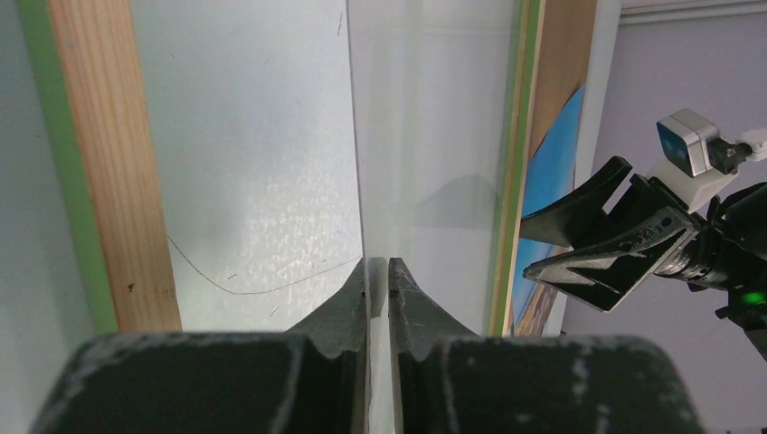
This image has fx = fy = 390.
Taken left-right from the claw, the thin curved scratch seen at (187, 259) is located 6.3 centimetres left.
